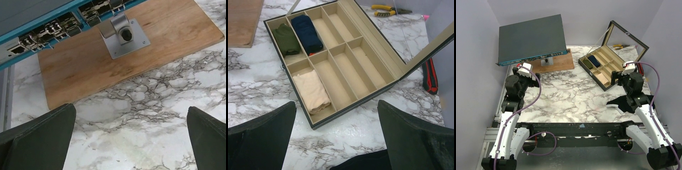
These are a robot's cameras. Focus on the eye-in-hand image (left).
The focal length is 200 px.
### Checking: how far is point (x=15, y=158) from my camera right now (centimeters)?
That's 8.4 centimeters.

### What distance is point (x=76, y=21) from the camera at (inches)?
It's about 8.5 inches away.

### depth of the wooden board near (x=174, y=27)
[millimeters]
Roughly 495 millimeters.

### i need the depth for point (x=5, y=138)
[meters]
I'd say 0.088 meters.

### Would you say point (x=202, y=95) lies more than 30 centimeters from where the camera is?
Yes

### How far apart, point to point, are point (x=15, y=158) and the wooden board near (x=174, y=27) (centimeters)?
Looks like 48.7 centimeters.

